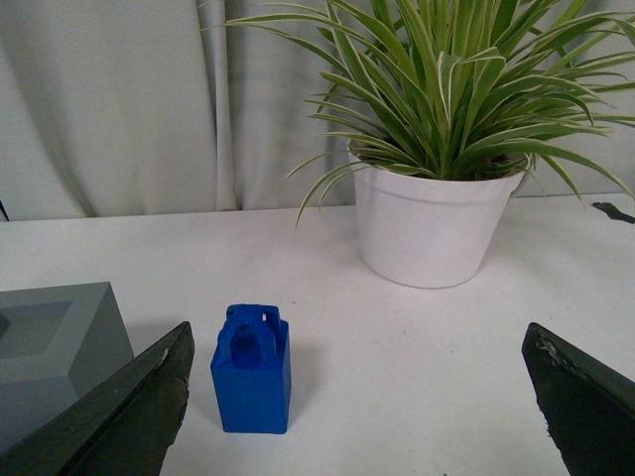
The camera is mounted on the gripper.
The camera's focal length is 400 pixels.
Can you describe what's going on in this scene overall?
The camera looks across a white table with a small blue object near the middle and a gray, angular object at the left edge. A leafy green and white striped plant stands in a white pot toward the back, in front of a pale curtain. Two dark gripper fingers reach in from the lower left and right.
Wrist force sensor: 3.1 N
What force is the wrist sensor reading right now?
3.1 N
Depth of the spot at pixel (58,195) from the viewer? Use inches. A rough figure will do. Just the number.
21
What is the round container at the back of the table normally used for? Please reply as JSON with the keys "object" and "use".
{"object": "flower pot", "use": "holding soil and a growing plant"}
Which has the larger distance to the camera, the spot at pixel (412,183) or the spot at pixel (125,101)?
spot at pixel (125,101)
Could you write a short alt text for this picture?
A robot gripper's view of a white tabletop with a small blue object, a gray block-like object and a potted plant.
does the camera sit more than 8 in from the spot at pixel (470,51)
yep
Where along the depth axis is the white pot at (432,228), counting from the camera? Use inches. A rough figure will do. Just the number.
15
